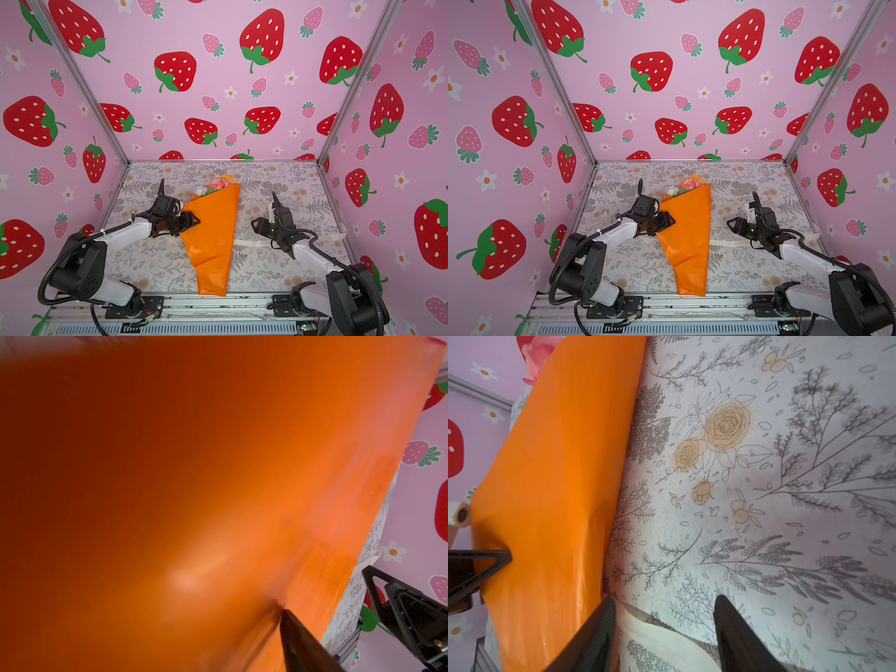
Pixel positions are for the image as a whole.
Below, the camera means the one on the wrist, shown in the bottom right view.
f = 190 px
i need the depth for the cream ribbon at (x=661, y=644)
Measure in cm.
That's 17.5 cm.

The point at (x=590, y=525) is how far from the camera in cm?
18.1 cm.

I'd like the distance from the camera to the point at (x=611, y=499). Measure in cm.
The camera is 20.4 cm from the point at (x=611, y=499).

